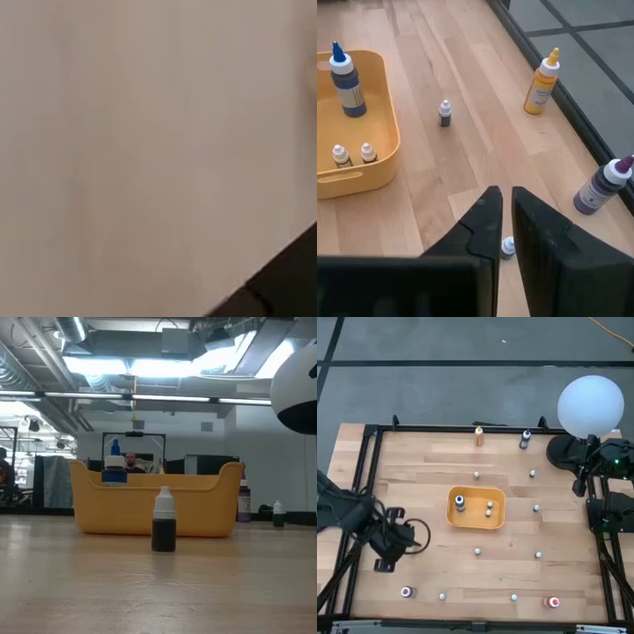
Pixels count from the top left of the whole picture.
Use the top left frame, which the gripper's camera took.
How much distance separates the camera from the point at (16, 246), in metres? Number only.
0.288

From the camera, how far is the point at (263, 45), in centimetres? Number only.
25.4

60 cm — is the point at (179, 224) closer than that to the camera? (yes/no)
yes

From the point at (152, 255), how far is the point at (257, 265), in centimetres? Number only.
4.4

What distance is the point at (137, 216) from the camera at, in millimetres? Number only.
275

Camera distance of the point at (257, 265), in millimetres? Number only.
266

